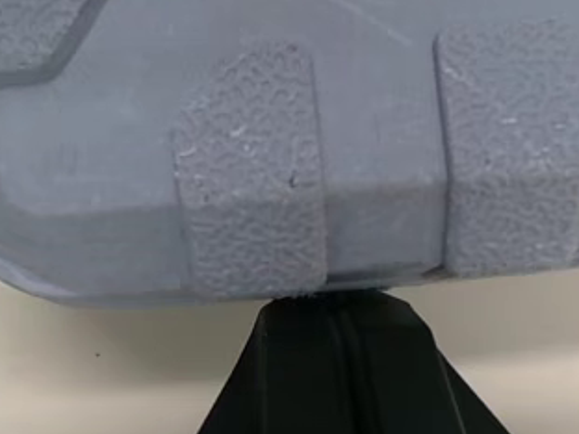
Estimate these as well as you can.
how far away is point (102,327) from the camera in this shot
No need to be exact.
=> about 4 in
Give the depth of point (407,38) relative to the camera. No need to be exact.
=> about 3 in
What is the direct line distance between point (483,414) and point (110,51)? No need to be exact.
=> about 2 in
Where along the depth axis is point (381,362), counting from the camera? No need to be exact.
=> about 3 in
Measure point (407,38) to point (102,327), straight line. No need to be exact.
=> about 3 in
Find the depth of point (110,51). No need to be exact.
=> about 3 in
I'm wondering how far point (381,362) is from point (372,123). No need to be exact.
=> about 1 in
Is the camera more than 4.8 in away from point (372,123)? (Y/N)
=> N
